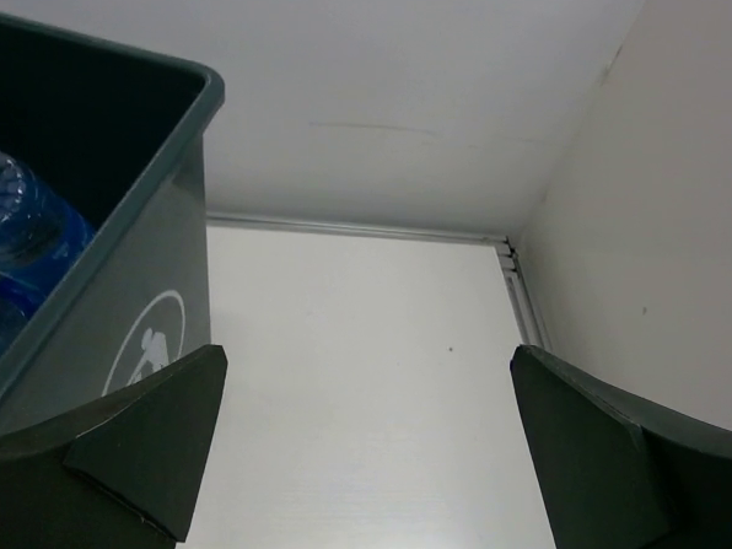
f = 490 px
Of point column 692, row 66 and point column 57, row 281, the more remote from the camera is point column 692, row 66.
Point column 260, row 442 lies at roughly 51 centimetres from the camera.
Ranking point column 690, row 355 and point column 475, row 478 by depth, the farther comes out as point column 475, row 478.
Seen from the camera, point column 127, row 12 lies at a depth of 52 centimetres.
